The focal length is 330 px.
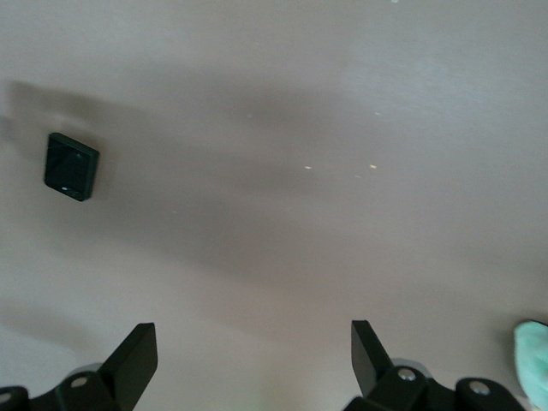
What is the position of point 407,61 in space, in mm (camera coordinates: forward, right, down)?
(360, 144, -160)

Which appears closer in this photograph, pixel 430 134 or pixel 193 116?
pixel 430 134

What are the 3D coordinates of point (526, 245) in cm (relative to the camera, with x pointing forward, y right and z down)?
(40.0, 30.5, 4.7)

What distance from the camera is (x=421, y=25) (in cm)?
34.7

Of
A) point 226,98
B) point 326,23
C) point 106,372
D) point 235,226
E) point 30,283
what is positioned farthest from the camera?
point 30,283

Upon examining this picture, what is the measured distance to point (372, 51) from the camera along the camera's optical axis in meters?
0.364

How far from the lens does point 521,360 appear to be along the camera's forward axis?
40.7cm

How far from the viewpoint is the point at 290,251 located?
1.525 feet

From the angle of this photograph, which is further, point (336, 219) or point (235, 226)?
point (235, 226)

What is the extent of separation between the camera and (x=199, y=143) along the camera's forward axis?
43.9 centimetres

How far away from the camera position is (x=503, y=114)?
1.177ft

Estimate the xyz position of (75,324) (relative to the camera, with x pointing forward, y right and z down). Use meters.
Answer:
(0.600, -0.367, 0.215)

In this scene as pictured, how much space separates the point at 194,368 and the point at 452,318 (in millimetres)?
425

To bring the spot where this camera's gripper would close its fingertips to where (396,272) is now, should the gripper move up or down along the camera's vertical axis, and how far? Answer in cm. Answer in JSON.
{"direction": "down", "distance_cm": 2.9}

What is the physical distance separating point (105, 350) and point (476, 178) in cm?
66.4

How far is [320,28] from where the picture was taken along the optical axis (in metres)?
0.366

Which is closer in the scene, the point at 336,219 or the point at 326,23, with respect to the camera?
the point at 326,23

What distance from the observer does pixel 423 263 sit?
43.3 centimetres

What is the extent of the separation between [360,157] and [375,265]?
15.0cm

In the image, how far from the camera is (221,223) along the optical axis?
0.472 m

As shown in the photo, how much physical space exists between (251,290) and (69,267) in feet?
1.045

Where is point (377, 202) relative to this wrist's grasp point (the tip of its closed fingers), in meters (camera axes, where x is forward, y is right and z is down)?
(0.255, 0.138, -0.065)

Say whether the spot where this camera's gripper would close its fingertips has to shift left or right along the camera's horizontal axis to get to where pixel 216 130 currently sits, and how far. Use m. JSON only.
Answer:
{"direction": "left", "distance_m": 0.067}

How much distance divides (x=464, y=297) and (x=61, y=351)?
711 mm

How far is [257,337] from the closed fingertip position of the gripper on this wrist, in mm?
393

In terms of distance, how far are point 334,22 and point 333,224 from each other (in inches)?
9.43

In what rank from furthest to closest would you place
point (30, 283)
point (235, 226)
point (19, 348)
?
1. point (19, 348)
2. point (30, 283)
3. point (235, 226)
